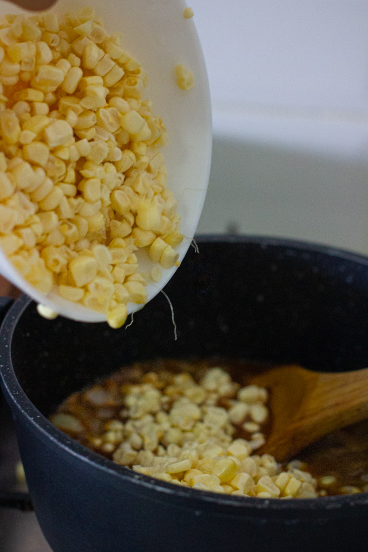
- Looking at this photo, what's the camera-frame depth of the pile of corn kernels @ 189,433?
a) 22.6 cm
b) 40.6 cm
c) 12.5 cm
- b) 40.6 cm
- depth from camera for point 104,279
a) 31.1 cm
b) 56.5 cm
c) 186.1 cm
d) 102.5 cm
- a) 31.1 cm
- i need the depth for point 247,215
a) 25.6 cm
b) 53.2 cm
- b) 53.2 cm
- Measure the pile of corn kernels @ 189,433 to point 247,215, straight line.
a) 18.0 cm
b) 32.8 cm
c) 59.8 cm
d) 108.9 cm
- a) 18.0 cm
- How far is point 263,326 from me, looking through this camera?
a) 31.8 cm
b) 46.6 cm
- b) 46.6 cm
